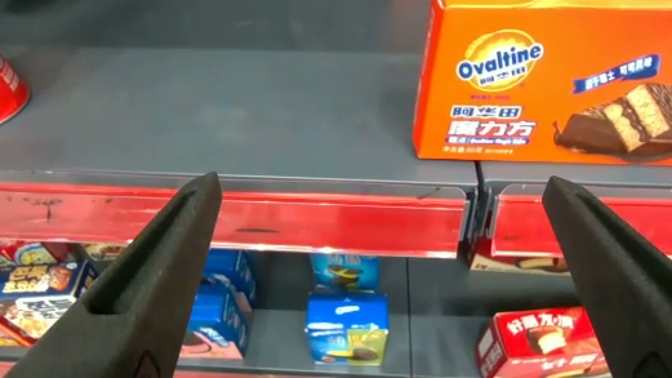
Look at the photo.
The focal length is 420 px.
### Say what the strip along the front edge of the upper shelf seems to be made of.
Clear and red plastic

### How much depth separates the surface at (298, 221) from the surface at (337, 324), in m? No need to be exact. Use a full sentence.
Relative to the camera, the surface at (337, 324) is deeper than the surface at (298, 221) by 0.20 m.

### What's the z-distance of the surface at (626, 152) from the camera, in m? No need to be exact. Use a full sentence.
Measured from the camera, the surface at (626, 152) is 0.22 m away.

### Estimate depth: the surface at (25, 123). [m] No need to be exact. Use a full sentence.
The photo places the surface at (25, 123) at a depth of 0.28 m.

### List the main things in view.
Shelves, snack boxes, red round item, two gripper fingers

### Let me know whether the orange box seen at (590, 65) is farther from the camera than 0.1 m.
Yep.

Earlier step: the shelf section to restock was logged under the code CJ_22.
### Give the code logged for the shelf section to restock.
CJ_22

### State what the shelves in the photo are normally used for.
They are used for storing and displaying products.

